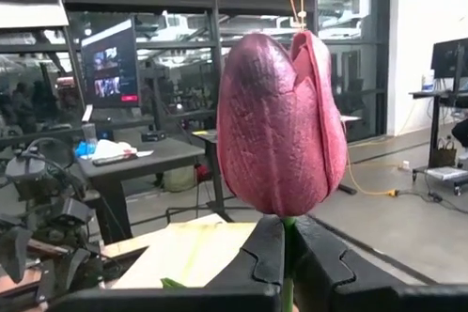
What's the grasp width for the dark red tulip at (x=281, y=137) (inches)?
1.5
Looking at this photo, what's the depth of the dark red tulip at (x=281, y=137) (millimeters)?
85
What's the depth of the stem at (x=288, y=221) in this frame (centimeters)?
9.5
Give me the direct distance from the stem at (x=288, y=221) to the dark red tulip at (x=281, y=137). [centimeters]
2.7
